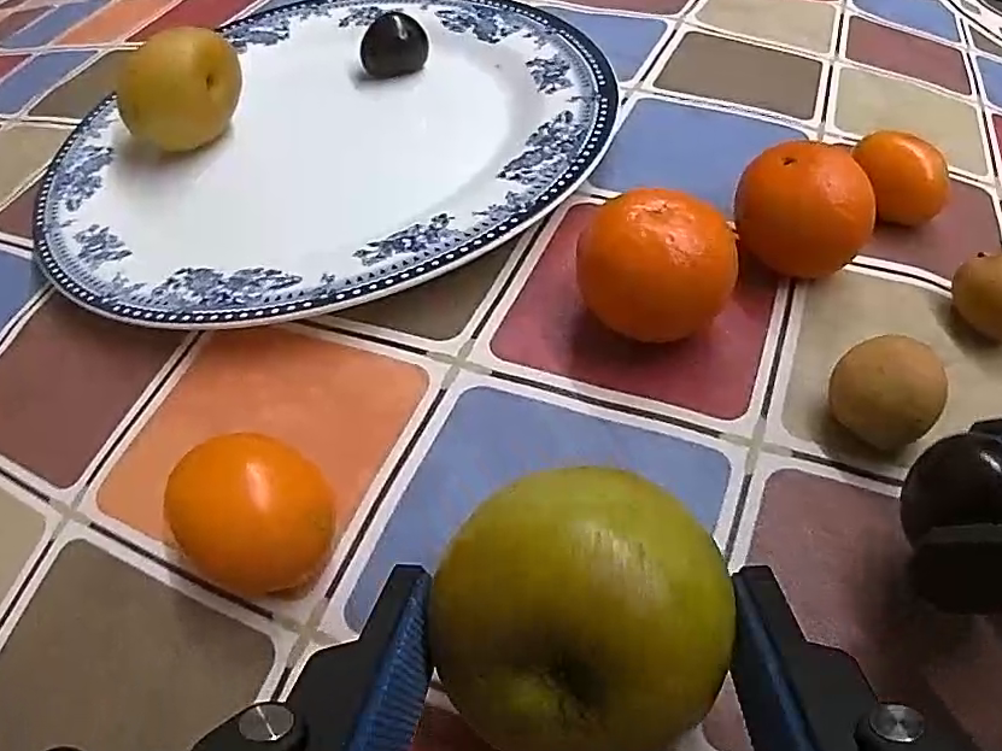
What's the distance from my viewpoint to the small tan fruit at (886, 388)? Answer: 15.8 cm
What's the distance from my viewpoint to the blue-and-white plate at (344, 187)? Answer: 22.5 cm
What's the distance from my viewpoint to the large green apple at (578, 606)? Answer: 9.5 cm
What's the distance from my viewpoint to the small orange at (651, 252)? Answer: 16.7 cm
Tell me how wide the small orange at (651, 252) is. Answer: 3.9 cm
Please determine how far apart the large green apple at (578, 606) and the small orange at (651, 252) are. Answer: 9.6 cm
